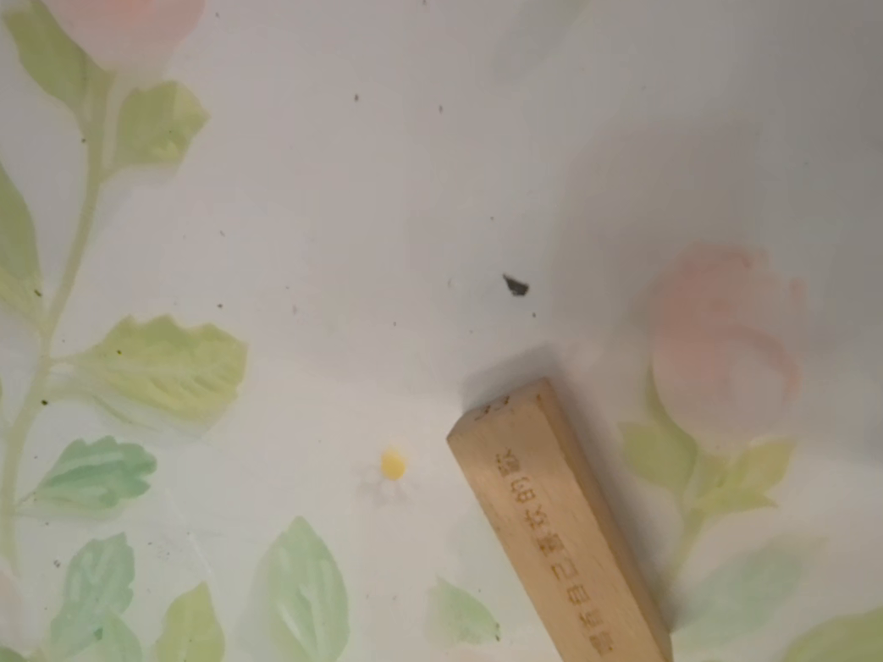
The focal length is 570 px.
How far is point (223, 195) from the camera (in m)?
0.146
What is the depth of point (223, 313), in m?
0.156
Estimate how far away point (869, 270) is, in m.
0.125
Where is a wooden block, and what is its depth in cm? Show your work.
Location: (513, 442)
Edges: (516, 570), (615, 523)
Apparent size = sqrt((615 - 516)^2 + (570 - 523)^2) = 110 px
Physical size: about 2.8 cm
Depth = focal length * physical size / apparent size = 570 * 2.8 / 110 = 14.5 cm
